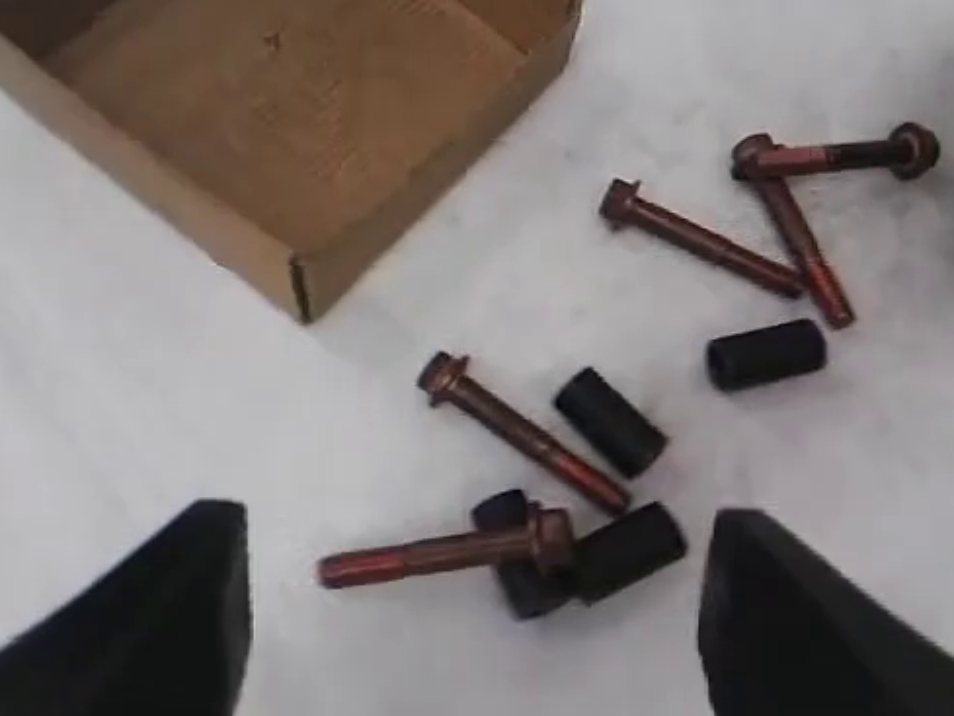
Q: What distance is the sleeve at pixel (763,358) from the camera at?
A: 29.8 cm
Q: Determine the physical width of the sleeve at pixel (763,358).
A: 1.7 cm
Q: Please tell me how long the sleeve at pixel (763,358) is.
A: 3.8 cm
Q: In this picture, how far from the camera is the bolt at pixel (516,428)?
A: 28.9 cm
